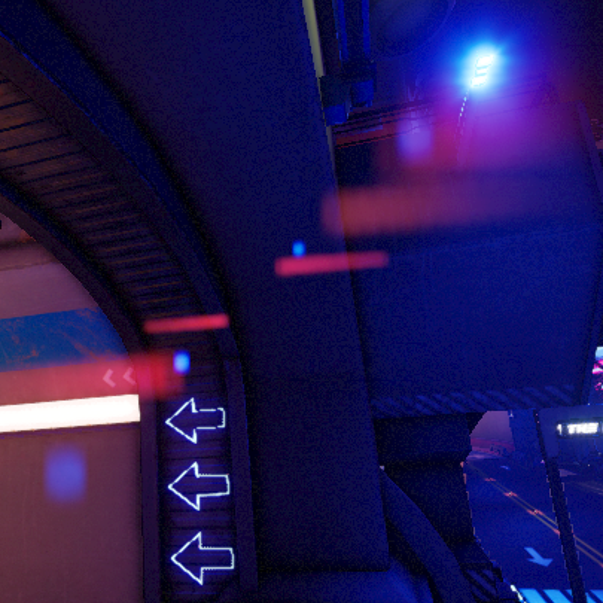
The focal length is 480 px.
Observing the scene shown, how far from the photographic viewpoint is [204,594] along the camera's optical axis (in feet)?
32.2

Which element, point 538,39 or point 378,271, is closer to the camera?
point 378,271

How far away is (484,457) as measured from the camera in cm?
6256

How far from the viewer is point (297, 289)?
9837mm

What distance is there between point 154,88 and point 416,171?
6380mm

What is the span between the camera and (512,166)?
1041 cm

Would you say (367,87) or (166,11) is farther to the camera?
(367,87)

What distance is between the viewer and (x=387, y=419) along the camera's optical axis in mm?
13200

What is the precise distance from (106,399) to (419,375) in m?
7.90

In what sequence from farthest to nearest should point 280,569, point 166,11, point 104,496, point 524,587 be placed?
point 524,587 → point 104,496 → point 280,569 → point 166,11

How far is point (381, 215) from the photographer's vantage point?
10626 mm

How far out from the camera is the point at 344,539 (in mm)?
9710

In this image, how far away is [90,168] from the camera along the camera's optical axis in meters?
6.64

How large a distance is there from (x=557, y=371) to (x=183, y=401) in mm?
8763

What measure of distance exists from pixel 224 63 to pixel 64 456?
10039mm

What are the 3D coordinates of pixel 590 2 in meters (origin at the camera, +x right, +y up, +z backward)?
(38.67, 40.68, -69.37)

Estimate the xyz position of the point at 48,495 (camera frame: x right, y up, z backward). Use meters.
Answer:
(-6.28, -4.79, -11.16)

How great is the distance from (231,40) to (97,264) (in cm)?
513

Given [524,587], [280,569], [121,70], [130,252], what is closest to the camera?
[121,70]

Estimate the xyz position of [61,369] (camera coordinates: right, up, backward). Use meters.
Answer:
(-5.92, -1.69, -11.13)

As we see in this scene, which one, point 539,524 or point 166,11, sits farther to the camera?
point 539,524

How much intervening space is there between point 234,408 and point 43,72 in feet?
24.5

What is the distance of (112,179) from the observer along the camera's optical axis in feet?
22.7
